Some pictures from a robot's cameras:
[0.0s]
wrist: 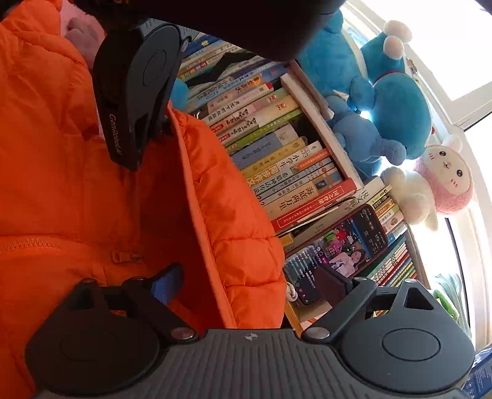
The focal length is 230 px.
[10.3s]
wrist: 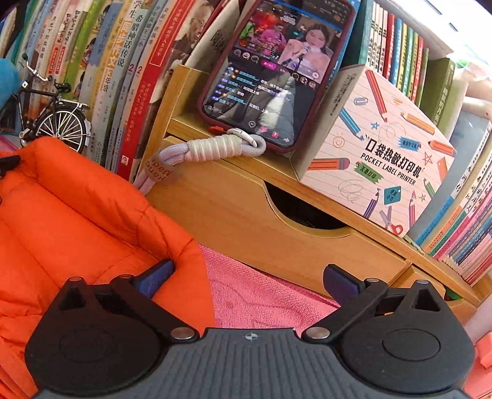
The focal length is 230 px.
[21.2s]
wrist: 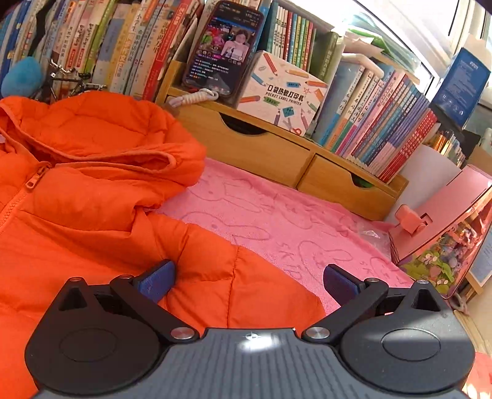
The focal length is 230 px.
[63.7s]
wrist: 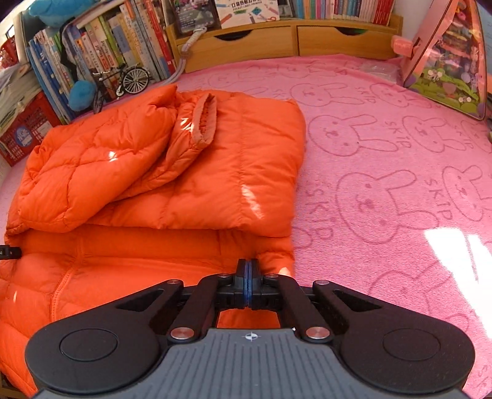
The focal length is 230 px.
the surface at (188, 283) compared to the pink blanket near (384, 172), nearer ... The surface at (188, 283)
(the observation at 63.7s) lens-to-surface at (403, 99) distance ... 28.2 cm
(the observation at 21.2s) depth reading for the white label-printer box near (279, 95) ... 29.5 cm
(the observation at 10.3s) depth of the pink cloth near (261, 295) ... 17.0 cm
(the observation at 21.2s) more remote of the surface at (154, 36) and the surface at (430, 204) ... The surface at (430, 204)
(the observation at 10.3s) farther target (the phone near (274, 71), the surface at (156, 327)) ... The phone near (274, 71)
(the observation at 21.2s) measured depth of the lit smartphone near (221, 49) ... 26.8 cm
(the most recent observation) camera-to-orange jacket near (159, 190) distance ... 18.3 cm
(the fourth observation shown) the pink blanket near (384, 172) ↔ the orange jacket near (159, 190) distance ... 21.8 cm
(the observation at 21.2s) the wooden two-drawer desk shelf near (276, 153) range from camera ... 34.1 cm
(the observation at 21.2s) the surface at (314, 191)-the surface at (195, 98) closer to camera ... The surface at (195, 98)
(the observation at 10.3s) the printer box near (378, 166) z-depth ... 14.2 cm
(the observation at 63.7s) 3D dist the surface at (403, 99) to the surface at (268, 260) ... 34.4 cm
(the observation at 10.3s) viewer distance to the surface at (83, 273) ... 11.1 cm
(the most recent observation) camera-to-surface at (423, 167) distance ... 20.4 cm
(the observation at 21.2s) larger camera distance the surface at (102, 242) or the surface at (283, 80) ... The surface at (283, 80)
